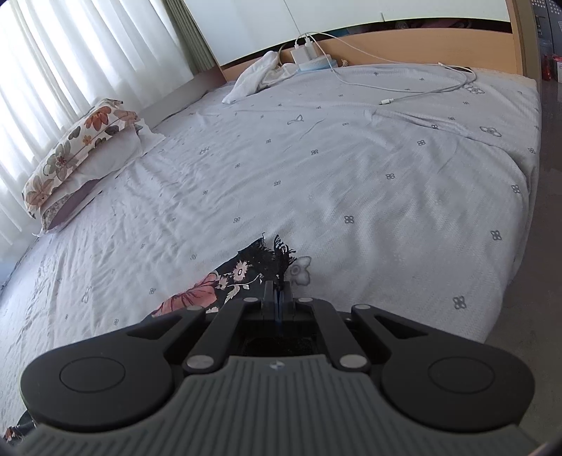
Q: Which one's further back, the white cloth @ column 256, row 77 or the spot at column 383, row 303?
A: The white cloth @ column 256, row 77, I'd say.
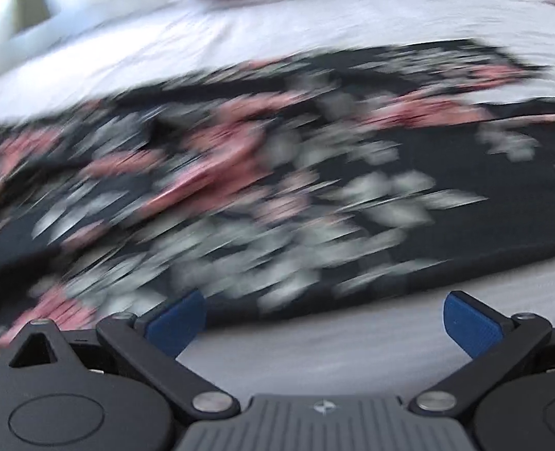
Q: Which one's further back, the spot at column 488, row 370 or the pants @ column 279, row 180?
A: The pants @ column 279, row 180, I'd say.
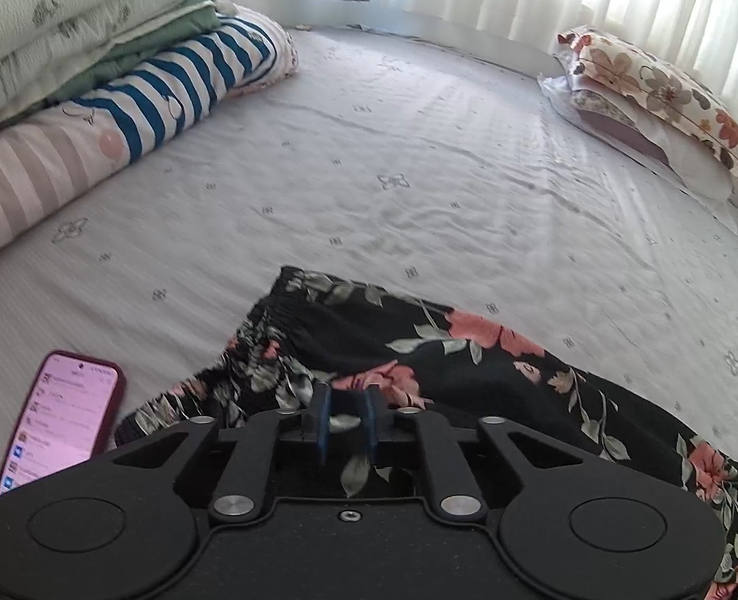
Q: Which one's further back, the phone @ column 61, row 419 or the spot at column 392, row 595?
A: The phone @ column 61, row 419, I'd say.
